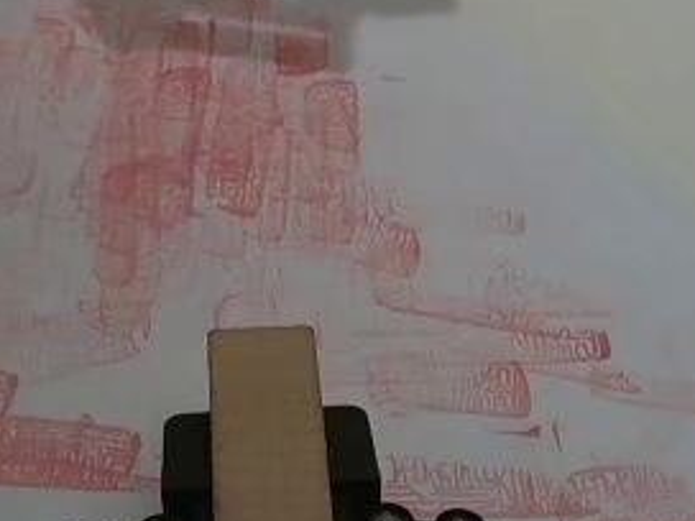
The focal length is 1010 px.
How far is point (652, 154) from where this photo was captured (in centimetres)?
22.5

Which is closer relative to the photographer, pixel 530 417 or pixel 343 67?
pixel 530 417

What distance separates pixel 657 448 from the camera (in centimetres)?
19.8

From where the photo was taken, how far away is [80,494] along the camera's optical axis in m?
0.181

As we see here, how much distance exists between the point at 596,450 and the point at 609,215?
0.051 meters

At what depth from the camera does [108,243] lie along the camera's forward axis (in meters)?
0.208

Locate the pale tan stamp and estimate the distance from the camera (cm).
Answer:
[264, 422], 15.4 cm

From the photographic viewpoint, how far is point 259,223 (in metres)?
0.215

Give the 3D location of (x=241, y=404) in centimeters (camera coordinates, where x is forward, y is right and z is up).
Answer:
(15.5, -1.6, -2.2)

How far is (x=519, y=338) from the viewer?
206 mm

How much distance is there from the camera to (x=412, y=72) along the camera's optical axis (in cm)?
23.3

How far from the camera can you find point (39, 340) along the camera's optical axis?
195 mm

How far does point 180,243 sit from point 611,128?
9.8 cm

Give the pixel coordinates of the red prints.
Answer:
(37,450)

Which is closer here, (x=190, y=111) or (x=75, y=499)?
(x=75, y=499)

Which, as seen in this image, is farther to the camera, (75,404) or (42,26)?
(42,26)

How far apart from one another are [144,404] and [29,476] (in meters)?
0.025

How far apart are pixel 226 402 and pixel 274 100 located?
0.310 feet

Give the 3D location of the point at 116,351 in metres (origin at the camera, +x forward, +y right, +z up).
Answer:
(0.196, -0.045, -0.018)
